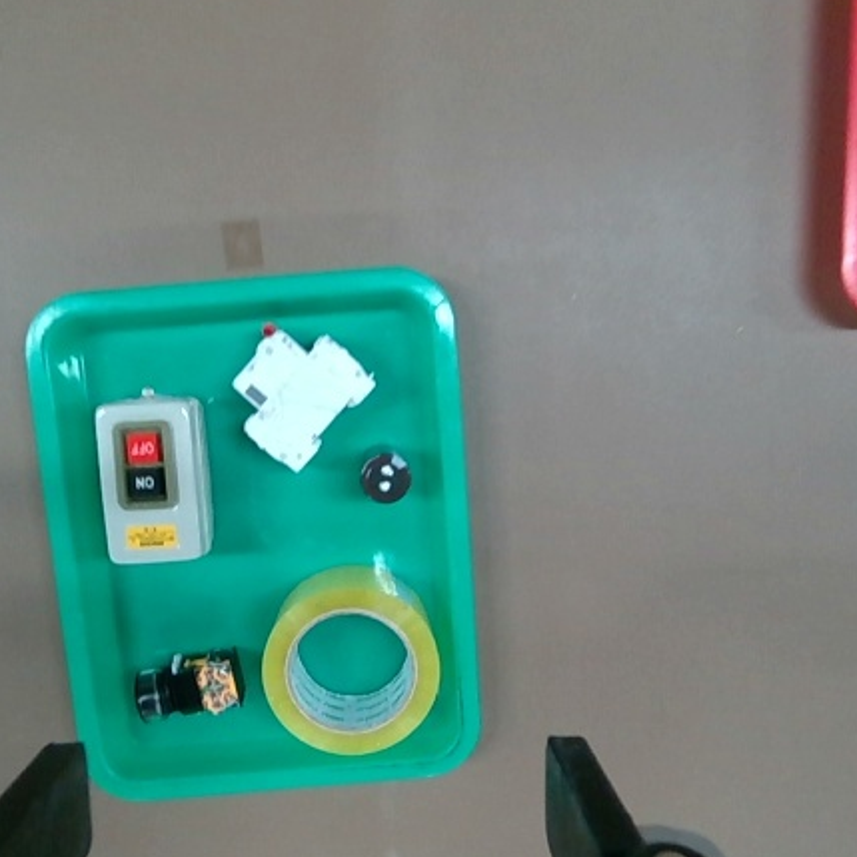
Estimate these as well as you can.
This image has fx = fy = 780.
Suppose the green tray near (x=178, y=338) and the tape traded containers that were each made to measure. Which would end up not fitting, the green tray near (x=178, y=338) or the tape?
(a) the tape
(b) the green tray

b

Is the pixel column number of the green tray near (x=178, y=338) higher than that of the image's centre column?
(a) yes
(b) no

b

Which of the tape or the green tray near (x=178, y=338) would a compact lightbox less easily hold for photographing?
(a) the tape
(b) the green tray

b

